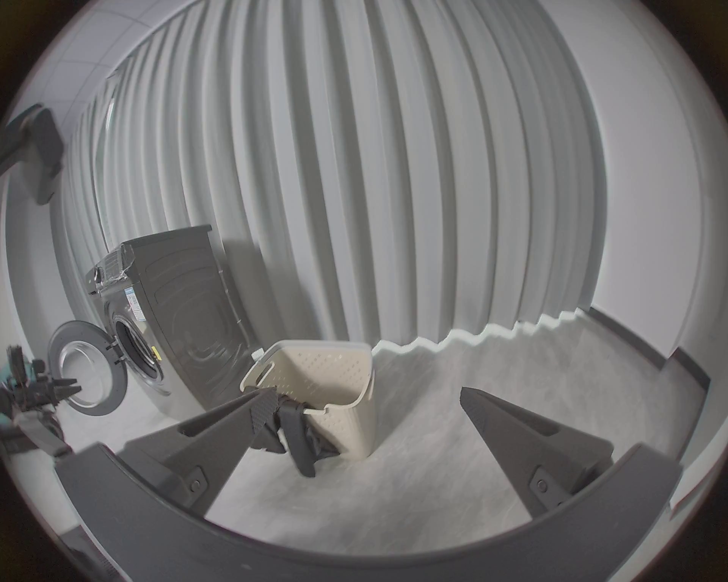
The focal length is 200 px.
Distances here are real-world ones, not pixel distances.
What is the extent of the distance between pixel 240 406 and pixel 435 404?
2.776 feet

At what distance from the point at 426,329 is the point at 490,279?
0.438 metres

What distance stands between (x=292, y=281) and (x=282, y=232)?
0.838 feet

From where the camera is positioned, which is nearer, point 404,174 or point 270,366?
point 270,366

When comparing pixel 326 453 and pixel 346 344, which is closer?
pixel 326 453

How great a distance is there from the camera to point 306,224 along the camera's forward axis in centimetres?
80.8

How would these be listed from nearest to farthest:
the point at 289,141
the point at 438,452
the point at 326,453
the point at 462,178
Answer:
the point at 326,453
the point at 438,452
the point at 289,141
the point at 462,178

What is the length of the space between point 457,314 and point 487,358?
29.1 cm

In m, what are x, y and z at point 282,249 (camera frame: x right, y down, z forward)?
(-0.401, -0.201, 0.913)

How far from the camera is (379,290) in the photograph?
3.237ft

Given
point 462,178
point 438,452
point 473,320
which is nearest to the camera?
point 438,452

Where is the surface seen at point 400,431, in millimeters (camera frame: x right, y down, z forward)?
(136, 526, 632)

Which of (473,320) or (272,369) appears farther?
(473,320)

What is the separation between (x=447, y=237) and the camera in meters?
0.846

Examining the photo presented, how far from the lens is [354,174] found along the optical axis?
30.41 inches

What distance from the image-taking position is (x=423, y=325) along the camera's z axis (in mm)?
1050

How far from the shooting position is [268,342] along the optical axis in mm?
1080

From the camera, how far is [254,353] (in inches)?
40.65

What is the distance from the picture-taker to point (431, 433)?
600mm

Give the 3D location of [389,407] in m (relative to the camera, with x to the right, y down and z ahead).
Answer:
(0.104, 0.489, 0.743)

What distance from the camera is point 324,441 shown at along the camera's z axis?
46.5 cm

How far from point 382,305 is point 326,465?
2.445 feet

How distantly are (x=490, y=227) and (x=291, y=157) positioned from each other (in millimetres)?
940
